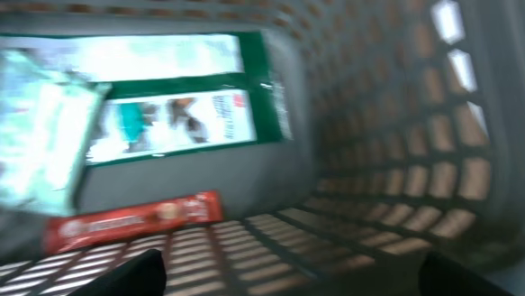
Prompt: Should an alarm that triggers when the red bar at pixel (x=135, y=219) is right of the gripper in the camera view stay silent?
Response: Yes.

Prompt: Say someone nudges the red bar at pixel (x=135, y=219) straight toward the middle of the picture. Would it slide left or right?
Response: Right.

